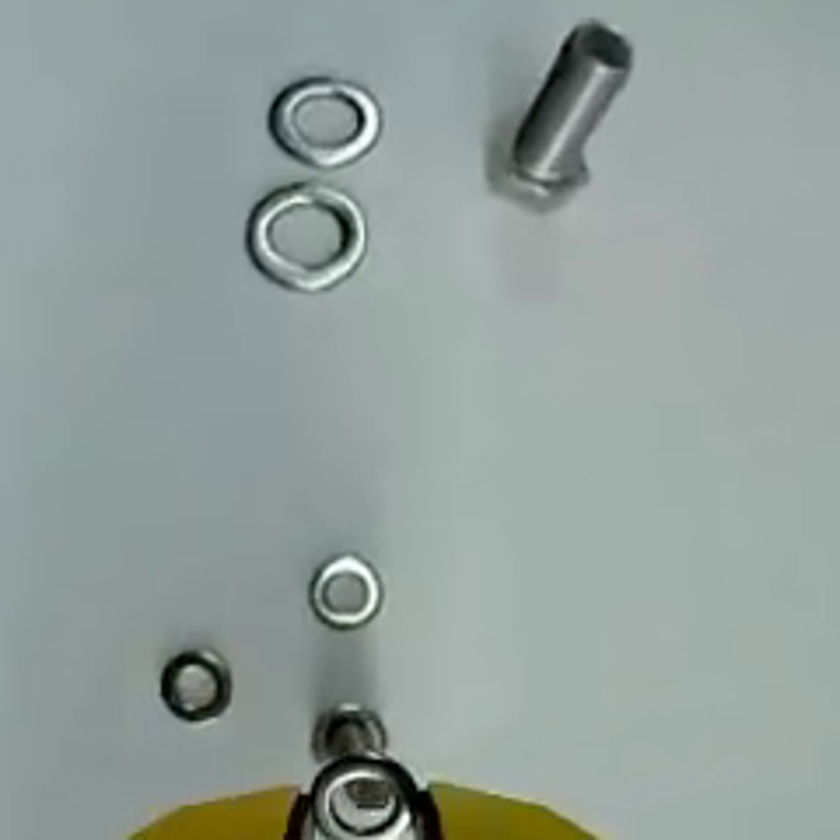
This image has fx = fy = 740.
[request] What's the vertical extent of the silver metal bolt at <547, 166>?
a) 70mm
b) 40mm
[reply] a
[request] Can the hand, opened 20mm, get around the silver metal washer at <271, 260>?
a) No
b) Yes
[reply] a
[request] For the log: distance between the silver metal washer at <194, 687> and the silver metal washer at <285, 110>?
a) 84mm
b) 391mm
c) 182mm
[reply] c
